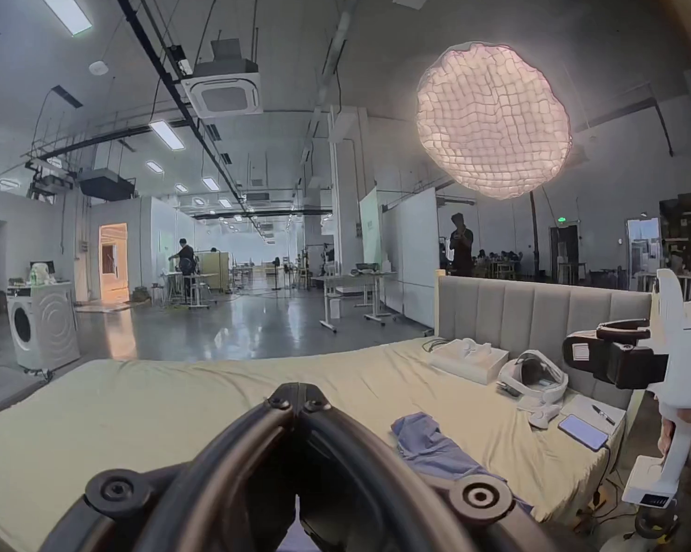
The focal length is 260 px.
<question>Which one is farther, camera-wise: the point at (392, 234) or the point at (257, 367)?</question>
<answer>The point at (392, 234)</answer>
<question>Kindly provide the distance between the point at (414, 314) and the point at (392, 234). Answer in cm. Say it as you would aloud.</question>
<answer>One hundred forty-one centimetres</answer>
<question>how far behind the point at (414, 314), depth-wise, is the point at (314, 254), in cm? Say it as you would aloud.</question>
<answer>Three hundred twenty-two centimetres</answer>
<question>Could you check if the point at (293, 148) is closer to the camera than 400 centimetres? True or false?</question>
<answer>False</answer>
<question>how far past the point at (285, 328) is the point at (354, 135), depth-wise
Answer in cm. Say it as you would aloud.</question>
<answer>Two hundred sixty-five centimetres</answer>
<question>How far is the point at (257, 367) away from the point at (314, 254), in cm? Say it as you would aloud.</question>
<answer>Six hundred six centimetres</answer>
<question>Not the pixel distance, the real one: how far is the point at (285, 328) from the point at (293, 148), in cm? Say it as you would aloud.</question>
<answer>Six hundred three centimetres</answer>
